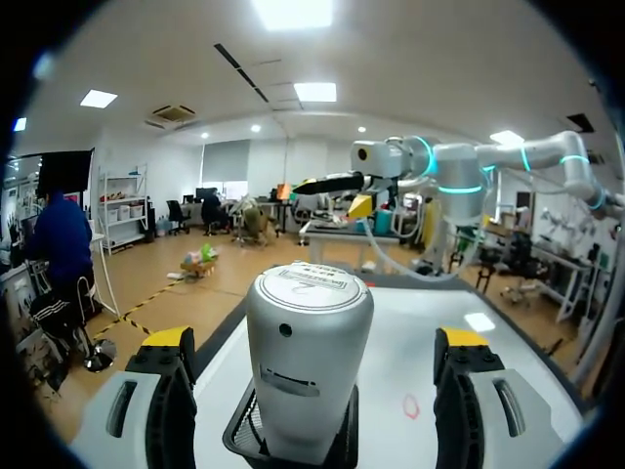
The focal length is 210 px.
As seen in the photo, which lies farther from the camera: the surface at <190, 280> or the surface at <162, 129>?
The surface at <162, 129>
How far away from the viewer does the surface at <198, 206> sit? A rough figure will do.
470 centimetres
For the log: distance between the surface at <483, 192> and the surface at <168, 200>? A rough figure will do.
544 centimetres
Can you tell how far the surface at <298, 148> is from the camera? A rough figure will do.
473 centimetres
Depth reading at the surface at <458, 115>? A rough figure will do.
237 centimetres
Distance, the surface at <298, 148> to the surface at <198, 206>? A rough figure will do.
297 centimetres
